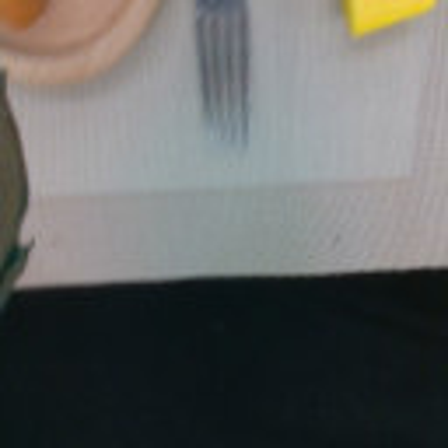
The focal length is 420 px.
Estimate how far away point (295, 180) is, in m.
0.25
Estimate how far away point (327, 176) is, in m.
0.25
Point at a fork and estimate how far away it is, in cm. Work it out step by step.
Position in the image: (222, 71)
Endpoints: (201, 73), (246, 73)
Size in pixels = 246 - 201 = 45 px
Actual size ≈ 2.4 cm
Depth = focal length * actual size / size in pixels = 420 * 2.4 / 45 = 22.4 cm
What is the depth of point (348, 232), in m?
0.26
